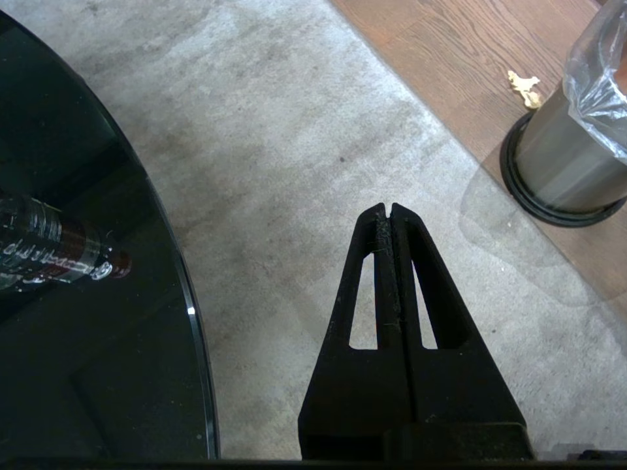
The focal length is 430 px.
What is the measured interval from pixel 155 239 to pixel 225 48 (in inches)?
27.58

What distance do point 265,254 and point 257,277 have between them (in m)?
0.042

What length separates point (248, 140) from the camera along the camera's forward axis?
0.818 meters

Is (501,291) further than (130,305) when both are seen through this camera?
Yes

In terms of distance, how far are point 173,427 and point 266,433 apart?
1.516ft

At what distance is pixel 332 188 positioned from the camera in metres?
0.774

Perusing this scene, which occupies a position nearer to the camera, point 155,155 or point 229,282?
point 229,282

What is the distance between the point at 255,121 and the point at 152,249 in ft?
1.901

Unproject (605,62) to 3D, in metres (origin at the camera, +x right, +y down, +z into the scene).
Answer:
(0.315, -0.187, 0.433)

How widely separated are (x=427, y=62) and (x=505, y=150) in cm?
23.7

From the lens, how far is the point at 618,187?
1.946 feet

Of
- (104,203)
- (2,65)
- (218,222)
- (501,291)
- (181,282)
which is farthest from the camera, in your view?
(218,222)

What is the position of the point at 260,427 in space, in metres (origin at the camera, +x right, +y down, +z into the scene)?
(-0.083, 0.308, 0.682)

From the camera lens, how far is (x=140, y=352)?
0.913 feet

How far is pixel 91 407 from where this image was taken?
280 mm

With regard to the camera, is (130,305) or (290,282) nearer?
(130,305)

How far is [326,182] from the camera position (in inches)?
30.65

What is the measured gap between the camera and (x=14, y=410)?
0.289m

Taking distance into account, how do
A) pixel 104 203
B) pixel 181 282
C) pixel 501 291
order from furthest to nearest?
pixel 501 291
pixel 104 203
pixel 181 282

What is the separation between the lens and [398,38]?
0.844 m

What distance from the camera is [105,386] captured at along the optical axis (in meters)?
0.280

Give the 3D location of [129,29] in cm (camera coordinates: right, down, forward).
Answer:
(-37.6, -42.3, 91.4)

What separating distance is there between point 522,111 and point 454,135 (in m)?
0.141
